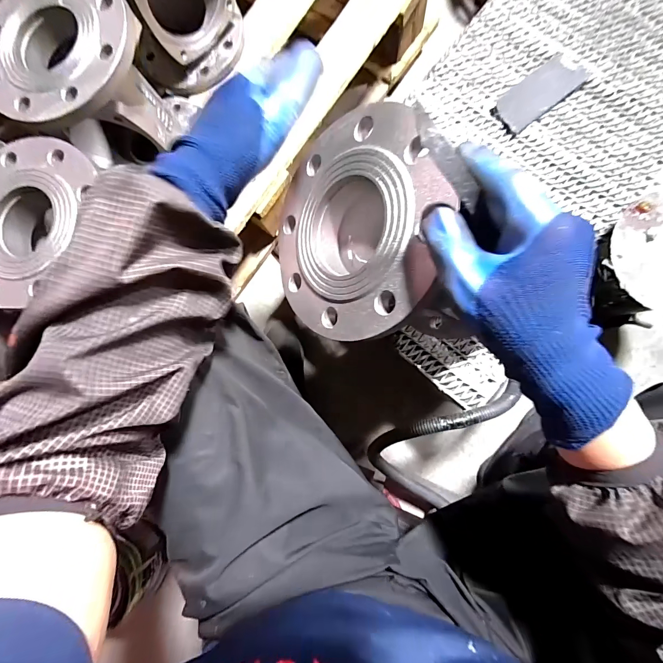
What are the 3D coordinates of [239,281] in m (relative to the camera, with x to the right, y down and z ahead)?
(-0.197, -0.107, 0.715)

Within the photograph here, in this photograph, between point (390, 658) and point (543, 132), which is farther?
point (543, 132)

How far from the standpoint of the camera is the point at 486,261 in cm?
18.8

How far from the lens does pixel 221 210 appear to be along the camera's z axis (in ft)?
0.76

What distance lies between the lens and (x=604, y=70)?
1.673 feet

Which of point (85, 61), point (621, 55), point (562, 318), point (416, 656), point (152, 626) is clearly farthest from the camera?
point (152, 626)

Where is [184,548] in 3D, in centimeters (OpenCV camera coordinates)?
(-13.1, 19.3, 29.8)

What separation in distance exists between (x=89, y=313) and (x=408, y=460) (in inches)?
24.74

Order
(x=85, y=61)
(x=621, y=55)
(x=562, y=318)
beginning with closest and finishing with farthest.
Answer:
(x=562, y=318) → (x=85, y=61) → (x=621, y=55)

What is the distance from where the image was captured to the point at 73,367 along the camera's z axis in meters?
0.18

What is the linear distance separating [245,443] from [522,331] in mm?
237

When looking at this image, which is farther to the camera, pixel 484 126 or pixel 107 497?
pixel 484 126

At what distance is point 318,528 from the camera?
0.34 metres

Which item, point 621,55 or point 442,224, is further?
point 621,55

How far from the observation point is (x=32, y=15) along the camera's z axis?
0.38 meters

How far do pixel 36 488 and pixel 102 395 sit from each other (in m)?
0.05

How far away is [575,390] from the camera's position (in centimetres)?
18.4

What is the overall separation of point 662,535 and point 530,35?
68.7 centimetres

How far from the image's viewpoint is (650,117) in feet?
1.64

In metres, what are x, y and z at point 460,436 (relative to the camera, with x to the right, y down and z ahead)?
(0.259, 0.212, 0.674)

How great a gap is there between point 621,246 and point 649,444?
37.3 cm

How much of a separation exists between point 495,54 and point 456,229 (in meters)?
0.53

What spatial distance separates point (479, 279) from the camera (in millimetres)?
187
